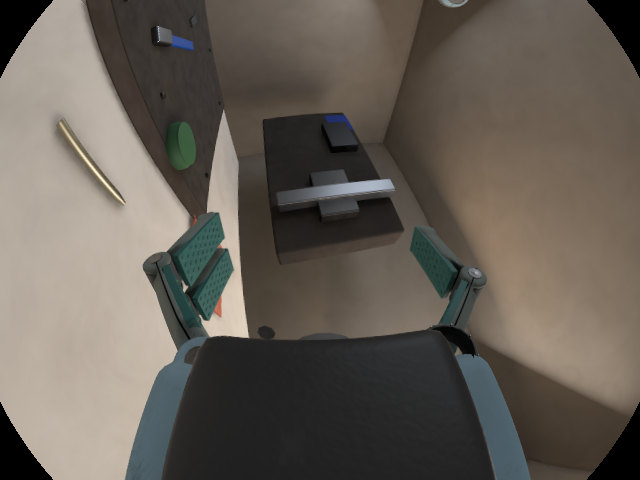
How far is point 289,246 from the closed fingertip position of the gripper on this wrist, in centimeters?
106.3

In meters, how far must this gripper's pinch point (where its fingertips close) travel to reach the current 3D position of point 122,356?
0.268

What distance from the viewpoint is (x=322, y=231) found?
4.060 feet

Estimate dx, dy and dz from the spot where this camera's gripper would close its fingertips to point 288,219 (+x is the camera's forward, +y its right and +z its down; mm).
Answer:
(1130, -186, -121)

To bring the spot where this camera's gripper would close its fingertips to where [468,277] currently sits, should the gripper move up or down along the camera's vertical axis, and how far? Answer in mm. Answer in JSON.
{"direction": "down", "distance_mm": 17}

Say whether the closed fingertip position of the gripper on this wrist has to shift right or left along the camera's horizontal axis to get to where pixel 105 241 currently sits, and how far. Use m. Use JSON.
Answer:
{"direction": "left", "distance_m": 0.256}

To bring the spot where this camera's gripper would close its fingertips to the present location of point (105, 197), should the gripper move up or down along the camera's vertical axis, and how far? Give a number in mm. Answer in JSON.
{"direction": "up", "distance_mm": 53}

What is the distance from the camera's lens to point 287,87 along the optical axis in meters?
1.948

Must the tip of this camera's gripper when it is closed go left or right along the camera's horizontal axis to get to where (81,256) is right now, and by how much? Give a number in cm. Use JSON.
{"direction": "left", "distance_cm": 24.7}

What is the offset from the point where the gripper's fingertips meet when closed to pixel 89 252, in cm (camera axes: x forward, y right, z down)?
(0.5, -25.0, 1.3)

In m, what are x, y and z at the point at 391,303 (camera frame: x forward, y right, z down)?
(1.882, 0.666, 0.592)

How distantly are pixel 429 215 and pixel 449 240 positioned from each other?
0.415 metres

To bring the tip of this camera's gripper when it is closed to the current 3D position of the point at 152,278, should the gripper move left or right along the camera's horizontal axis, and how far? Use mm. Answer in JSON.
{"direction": "left", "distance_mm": 72}

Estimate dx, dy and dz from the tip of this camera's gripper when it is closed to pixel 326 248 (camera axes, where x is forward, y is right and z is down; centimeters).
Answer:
(110.7, 3.8, 4.9)

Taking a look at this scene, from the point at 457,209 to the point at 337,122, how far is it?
1.394 m

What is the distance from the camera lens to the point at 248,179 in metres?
2.478

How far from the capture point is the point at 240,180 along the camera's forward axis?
8.093ft

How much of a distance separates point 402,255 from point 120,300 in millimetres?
2230

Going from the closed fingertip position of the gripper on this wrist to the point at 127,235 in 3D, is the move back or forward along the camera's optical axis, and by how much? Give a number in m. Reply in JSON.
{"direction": "forward", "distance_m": 0.082}

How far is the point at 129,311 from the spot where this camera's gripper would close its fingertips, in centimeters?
26.7
